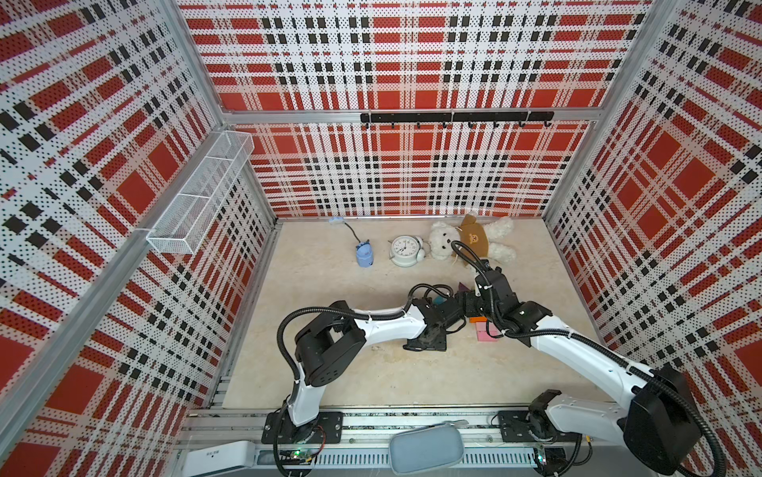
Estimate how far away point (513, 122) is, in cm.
95.5
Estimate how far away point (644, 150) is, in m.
0.786
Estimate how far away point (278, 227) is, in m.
1.221
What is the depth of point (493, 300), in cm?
62.5
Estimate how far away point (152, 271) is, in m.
0.668
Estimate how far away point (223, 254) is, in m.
0.942
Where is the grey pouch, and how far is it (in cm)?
(416, 450), 69.2 cm
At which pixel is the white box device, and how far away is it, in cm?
(223, 456), 65.6 cm
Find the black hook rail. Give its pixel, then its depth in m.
(521, 117), 0.905 m
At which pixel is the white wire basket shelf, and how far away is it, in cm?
(181, 228), 69.3 cm
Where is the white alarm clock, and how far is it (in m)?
(406, 251), 1.072 m
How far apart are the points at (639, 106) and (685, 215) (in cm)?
33.6
